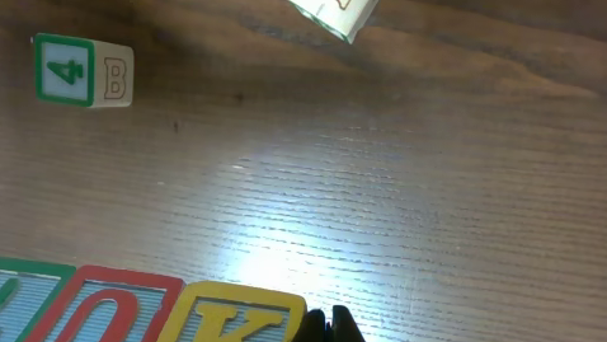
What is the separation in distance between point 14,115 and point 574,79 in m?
0.283

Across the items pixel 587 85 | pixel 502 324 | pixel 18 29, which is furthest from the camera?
pixel 18 29

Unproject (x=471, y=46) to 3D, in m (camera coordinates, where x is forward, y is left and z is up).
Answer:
(0.183, -0.075, 0.055)

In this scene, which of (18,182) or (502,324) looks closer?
(502,324)

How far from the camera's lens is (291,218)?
212 millimetres

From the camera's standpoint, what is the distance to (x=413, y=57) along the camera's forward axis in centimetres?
18.9

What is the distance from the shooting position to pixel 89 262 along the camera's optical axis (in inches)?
9.55

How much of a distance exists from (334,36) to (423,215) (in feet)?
0.312

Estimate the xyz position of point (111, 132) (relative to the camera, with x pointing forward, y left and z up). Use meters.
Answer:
(0.223, 0.102, 0.020)

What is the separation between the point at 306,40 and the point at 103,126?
0.117 metres

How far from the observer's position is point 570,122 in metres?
0.181

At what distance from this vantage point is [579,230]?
0.615 ft

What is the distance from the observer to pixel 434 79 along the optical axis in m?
0.188

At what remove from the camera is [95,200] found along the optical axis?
0.231m

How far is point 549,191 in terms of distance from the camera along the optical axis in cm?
18.7

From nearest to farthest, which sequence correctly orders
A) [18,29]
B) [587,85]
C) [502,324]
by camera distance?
[587,85], [502,324], [18,29]

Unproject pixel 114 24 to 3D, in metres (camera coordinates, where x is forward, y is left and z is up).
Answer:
(0.212, 0.094, 0.073)

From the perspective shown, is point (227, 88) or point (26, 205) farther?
point (26, 205)

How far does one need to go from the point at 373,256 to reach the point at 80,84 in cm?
15.9

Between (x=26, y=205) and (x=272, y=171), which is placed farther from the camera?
(x=26, y=205)

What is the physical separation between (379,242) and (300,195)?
46 mm

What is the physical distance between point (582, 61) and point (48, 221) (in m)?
0.286

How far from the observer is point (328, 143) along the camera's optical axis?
0.202 m
